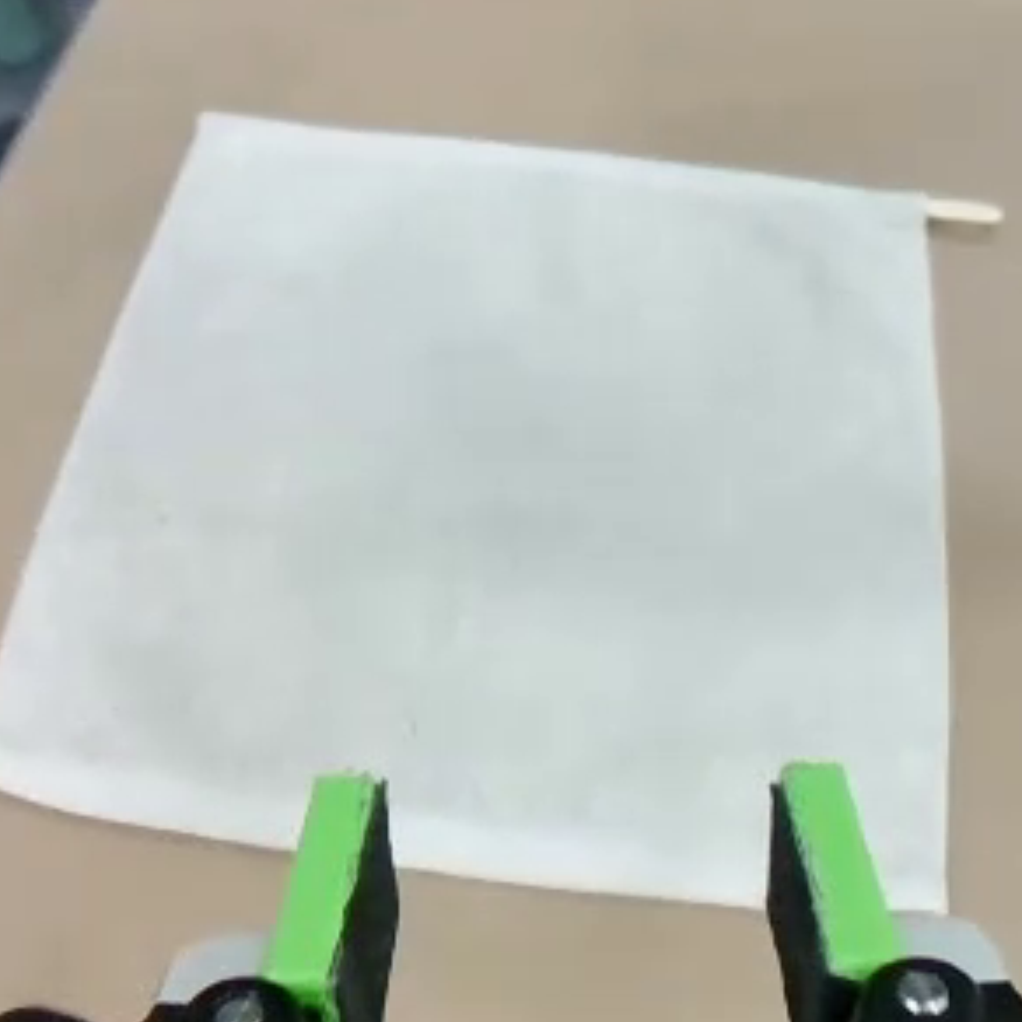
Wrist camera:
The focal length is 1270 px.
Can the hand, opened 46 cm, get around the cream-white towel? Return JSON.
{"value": true}

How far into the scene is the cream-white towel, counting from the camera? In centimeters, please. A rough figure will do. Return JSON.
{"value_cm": 50}

